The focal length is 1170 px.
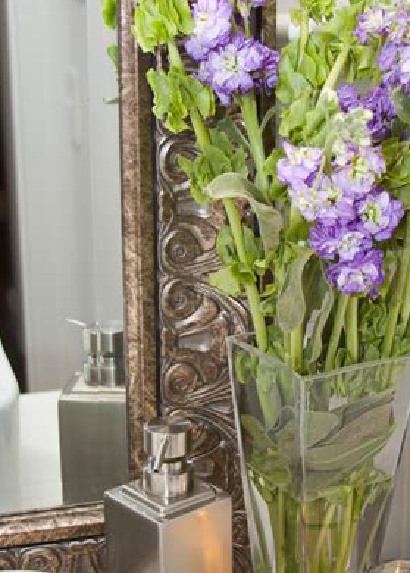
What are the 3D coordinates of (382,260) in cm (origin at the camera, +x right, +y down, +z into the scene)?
(12, -2, 81)

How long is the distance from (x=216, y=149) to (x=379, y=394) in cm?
22

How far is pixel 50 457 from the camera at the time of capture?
3.08 ft

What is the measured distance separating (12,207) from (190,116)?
0.15 m

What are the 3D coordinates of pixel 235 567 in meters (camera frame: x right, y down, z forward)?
(0.03, 0.24, 1.01)

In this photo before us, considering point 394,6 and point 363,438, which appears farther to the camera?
point 363,438

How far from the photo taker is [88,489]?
37.8 inches

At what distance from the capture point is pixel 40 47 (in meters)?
0.86

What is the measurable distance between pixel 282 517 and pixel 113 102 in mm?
341

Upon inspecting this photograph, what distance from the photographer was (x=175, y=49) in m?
0.81

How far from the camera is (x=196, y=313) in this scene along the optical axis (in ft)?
3.12

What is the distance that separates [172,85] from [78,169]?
0.12 meters

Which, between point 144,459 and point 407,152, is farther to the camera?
point 144,459

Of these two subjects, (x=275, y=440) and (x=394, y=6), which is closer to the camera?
(x=394, y=6)

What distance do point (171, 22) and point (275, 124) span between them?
173 millimetres

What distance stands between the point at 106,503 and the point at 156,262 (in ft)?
0.62

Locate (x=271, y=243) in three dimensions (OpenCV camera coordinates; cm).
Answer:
(5, -3, 82)

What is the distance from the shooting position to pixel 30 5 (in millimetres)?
853

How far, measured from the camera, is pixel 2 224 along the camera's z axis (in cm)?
88

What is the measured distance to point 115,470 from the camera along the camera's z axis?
3.16ft

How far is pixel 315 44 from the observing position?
0.79m
